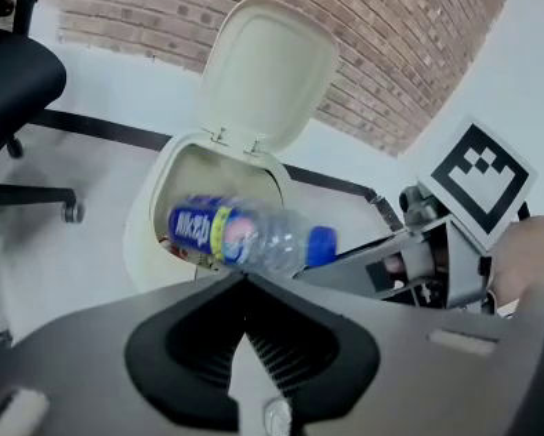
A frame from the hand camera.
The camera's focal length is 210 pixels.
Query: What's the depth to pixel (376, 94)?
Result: Approx. 34.6 inches
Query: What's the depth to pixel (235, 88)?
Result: Approx. 10.8 inches
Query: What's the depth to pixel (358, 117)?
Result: Approx. 38.3 inches
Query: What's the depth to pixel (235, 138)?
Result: Approx. 13.0 inches
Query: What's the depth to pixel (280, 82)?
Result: Approx. 11.0 inches
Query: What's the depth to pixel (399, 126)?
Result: Approx. 43.3 inches
